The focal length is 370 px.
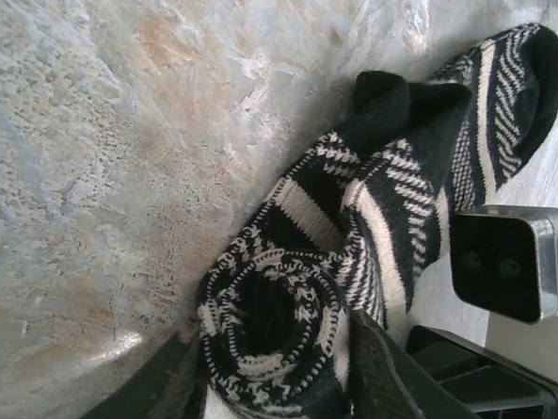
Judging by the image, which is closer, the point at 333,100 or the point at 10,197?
the point at 10,197

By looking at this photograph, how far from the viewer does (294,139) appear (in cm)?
10.6

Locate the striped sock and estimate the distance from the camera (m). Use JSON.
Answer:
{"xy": [388, 194], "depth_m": 0.109}

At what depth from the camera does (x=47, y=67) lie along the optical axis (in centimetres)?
6.3

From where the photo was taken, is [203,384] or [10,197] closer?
[10,197]

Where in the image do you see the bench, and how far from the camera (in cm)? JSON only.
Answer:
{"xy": [87, 119], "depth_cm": 6.9}

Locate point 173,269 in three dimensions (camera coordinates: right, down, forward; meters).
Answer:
(-0.025, 0.014, 0.088)

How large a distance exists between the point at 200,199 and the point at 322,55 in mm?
55

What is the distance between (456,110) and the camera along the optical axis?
124mm

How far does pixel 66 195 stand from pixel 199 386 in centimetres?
4.9

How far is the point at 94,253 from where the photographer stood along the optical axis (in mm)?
75

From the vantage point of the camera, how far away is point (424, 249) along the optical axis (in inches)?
5.21

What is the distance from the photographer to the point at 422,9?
135 millimetres

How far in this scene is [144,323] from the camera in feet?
0.282

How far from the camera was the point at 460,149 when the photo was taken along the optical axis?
159 mm

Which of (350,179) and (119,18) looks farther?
(350,179)

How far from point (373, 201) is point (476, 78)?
0.303 ft

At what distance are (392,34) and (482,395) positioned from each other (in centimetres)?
12.7

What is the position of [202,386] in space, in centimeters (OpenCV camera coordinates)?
(-1.8, 4.1, 8.5)
